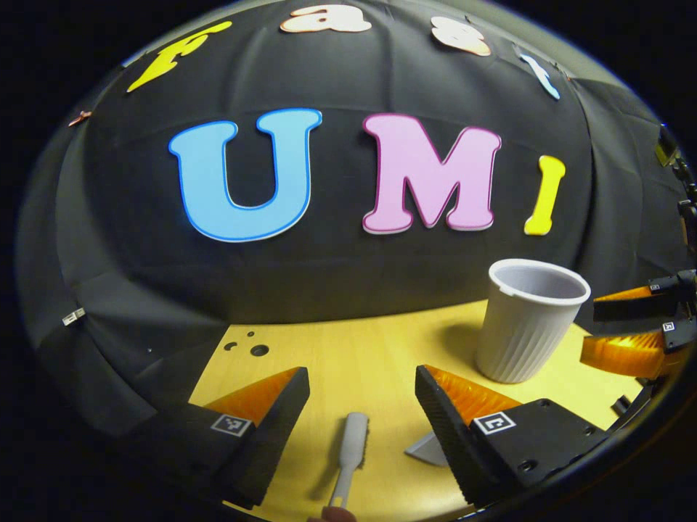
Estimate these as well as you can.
[request] Say the depth of the yellow wooden table at pixel (368,355).
[reply] 20.0 in
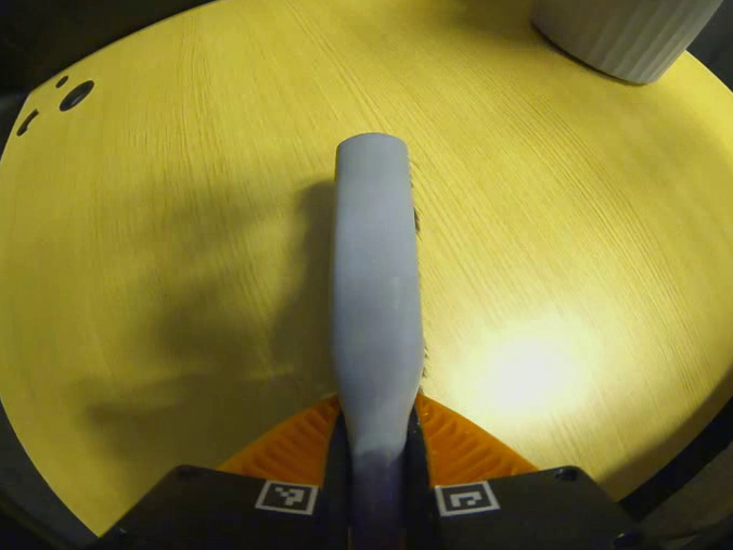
[request] Say the depth of the spot at (319,34).
[reply] 9.6 in
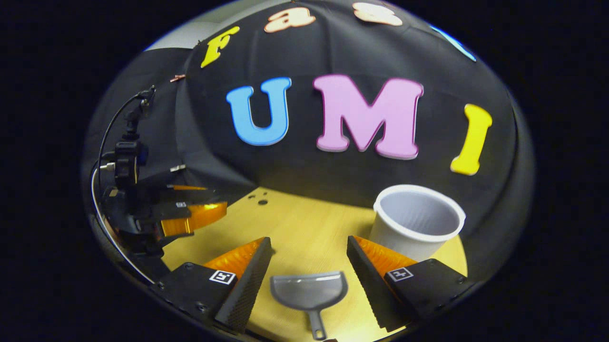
[request] Say the depth of the dustpan at pixel (309,290).
[reply] 12.1 in
